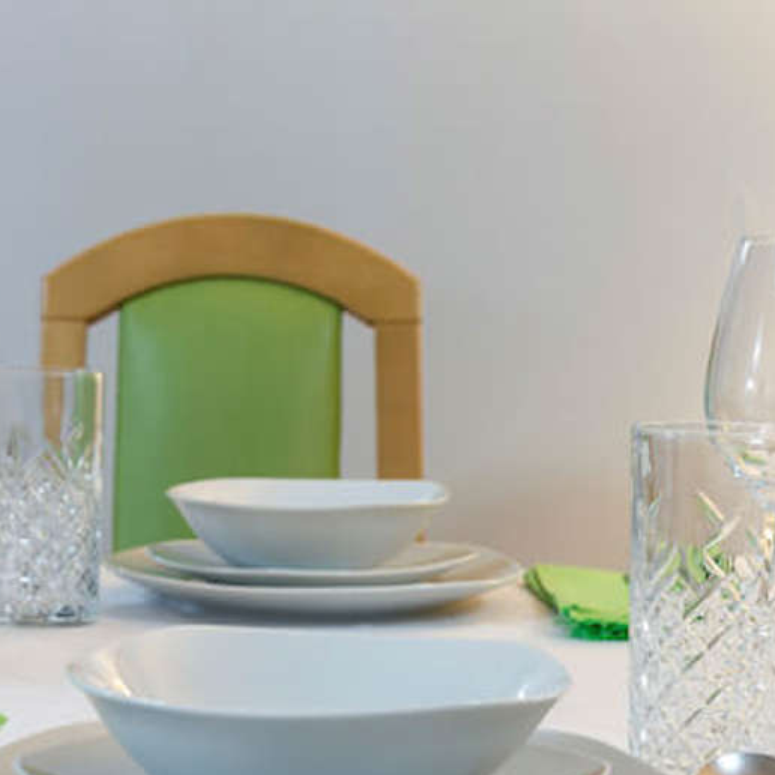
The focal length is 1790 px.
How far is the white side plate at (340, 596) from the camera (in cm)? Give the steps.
Edges: (114, 573), (519, 575)
Real size ~ 27.9 cm
Apparent size = sqrt((519 - 114)**2 + (575 - 573)**2) = 405 px
Distance = focal length * real size / apparent size = 1790 * 27.9 / 405 = 123.3 cm
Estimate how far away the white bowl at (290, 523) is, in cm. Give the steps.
Edges: (168, 499), (446, 502)
Real size ~ 19.8 cm
Apparent size = sqrt((446 - 168)**2 + (502 - 499)**2) = 278 px
Distance = focal length * real size / apparent size = 1790 * 19.8 / 278 = 127.5 cm
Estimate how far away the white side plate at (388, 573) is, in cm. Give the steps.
Edges: (145, 552), (476, 558)
Real size ~ 23.7 cm
Apparent size = sqrt((476 - 145)**2 + (558 - 552)**2) = 331 px
Distance = focal length * real size / apparent size = 1790 * 23.7 / 331 = 128.2 cm
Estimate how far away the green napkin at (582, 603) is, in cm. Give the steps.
Edges: (523, 584), (629, 584)
Real size ~ 7.4 cm
Apparent size = 629 - 523 = 106 px
Distance = focal length * real size / apparent size = 1790 * 7.4 / 106 = 125.0 cm
